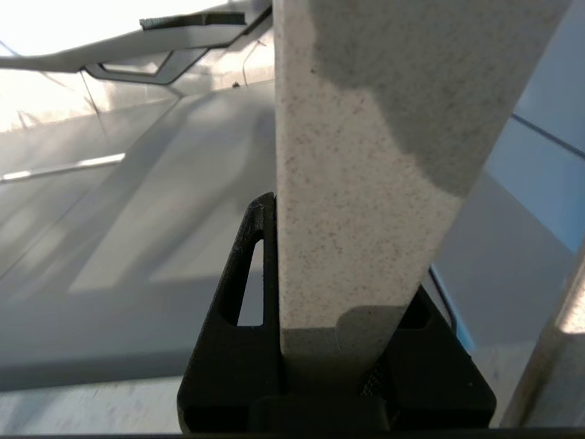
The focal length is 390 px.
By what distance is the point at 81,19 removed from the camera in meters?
0.594

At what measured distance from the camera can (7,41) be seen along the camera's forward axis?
64.2cm

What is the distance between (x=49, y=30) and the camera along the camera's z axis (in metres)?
0.614

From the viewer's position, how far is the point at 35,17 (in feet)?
1.993
